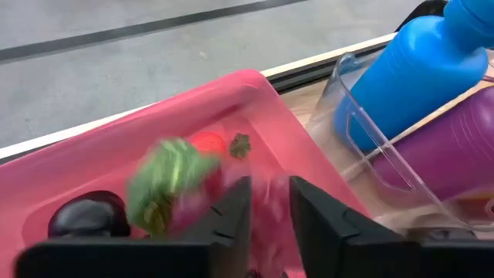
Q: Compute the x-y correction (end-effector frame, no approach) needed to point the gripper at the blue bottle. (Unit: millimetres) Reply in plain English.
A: The sideways and vertical offset from the gripper's axis to the blue bottle is 124mm to the right and 45mm up.
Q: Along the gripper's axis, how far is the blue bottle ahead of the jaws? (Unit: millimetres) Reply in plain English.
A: Along where the gripper points, the separation between its tips and the blue bottle is 96mm.
